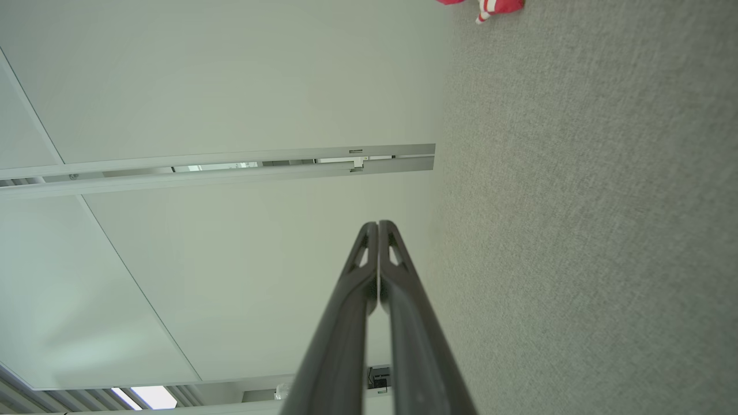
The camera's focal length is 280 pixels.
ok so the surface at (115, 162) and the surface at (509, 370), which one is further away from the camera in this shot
surface at (115, 162)

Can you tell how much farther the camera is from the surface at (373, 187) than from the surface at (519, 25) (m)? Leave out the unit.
0.615

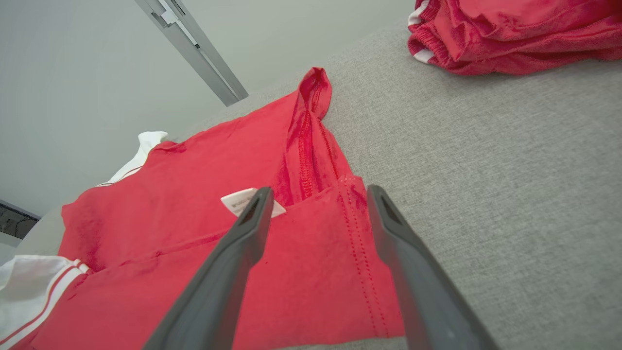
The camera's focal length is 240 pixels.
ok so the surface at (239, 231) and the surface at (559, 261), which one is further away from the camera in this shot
surface at (559, 261)

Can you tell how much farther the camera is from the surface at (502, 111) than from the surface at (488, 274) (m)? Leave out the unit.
0.047

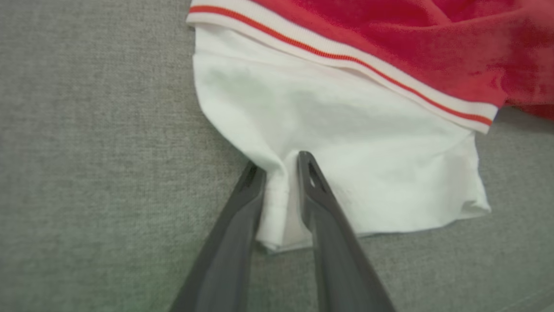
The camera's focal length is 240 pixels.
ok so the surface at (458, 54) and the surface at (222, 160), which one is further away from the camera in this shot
surface at (458, 54)

